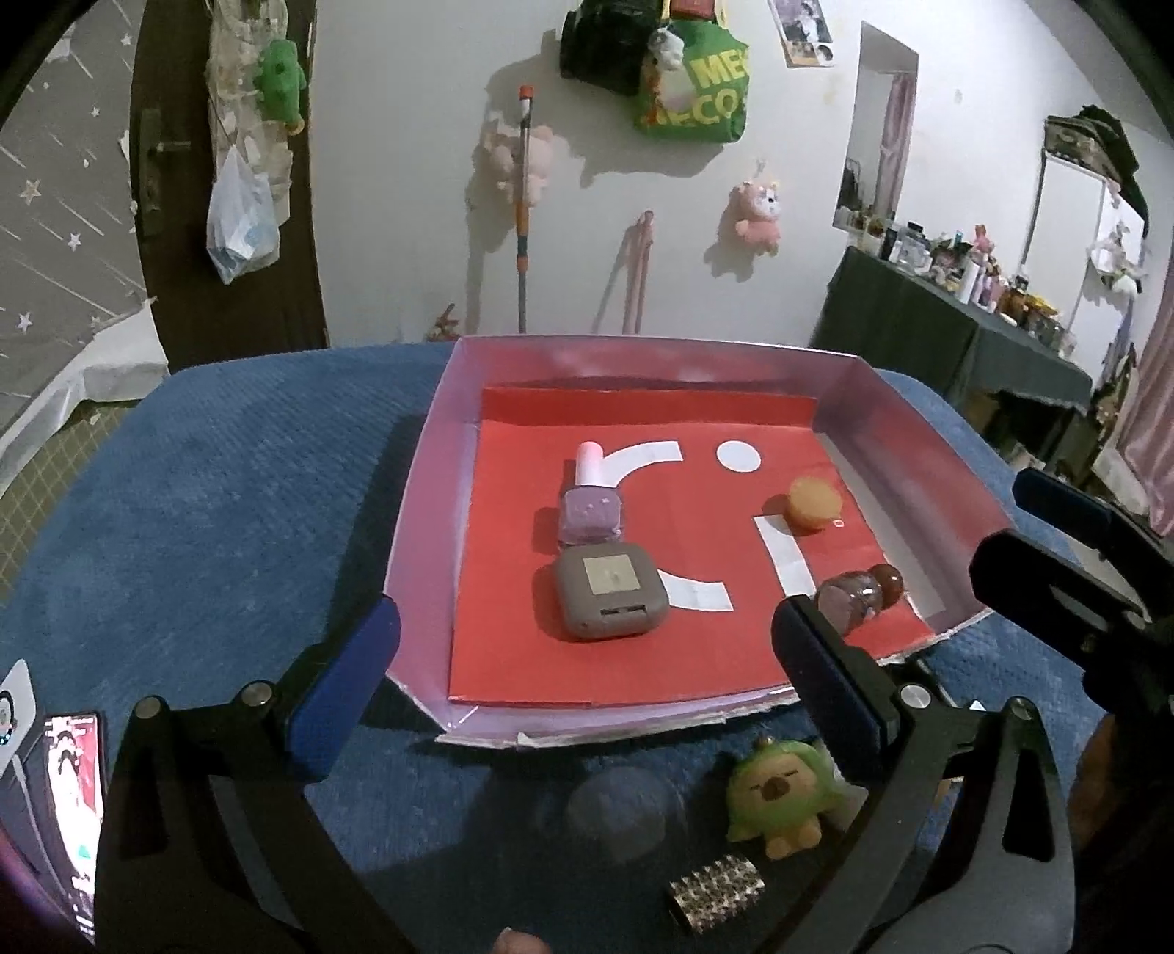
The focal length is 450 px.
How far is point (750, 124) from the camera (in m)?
1.04
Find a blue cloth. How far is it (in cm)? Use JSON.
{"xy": [230, 521], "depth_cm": 22.4}
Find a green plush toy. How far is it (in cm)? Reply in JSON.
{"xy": [776, 793], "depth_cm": 11.7}
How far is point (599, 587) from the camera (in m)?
0.20
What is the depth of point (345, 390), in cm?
34.5
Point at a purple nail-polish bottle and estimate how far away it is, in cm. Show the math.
Pixel: (588, 514)
Endpoints: (563, 494), (618, 494)
Span in pixels = 618 − 563 = 55 px
Real span ≈ 3.0 cm
Distance from the camera = focal length × real span / span in pixels = 450 × 3.0 / 55 = 24.5 cm
